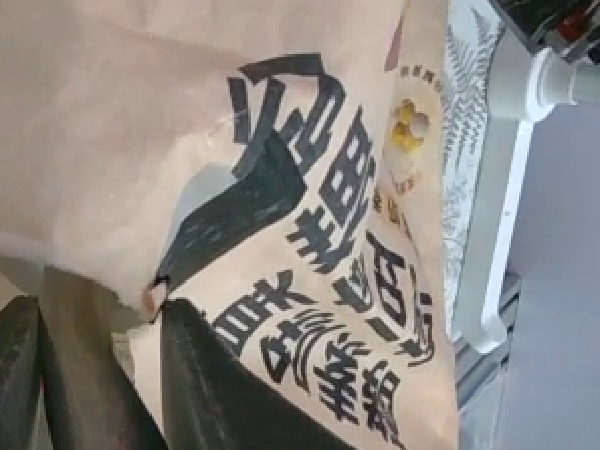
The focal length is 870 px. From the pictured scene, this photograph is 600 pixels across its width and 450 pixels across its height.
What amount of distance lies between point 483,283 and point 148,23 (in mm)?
512

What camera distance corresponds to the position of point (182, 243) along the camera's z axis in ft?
0.422

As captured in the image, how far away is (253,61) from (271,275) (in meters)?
0.048

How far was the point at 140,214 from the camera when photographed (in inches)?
4.61

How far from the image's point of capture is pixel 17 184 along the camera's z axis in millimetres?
111

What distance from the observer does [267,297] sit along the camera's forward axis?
0.574 ft

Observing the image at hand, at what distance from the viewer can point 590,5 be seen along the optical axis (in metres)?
0.284

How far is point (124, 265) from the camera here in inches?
4.58

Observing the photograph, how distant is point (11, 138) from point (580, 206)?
63.3 cm

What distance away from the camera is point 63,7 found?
4.83 inches

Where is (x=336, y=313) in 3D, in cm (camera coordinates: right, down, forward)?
(0.7, 2.1, 21.0)

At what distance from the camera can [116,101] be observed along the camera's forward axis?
0.120m

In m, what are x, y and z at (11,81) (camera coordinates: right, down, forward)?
(-0.041, -0.021, 0.118)

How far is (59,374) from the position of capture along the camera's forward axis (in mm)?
117

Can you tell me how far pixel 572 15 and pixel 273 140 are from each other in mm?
198

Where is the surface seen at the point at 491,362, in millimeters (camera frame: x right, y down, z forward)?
(144, 107, 730)

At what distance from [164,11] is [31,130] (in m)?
0.030
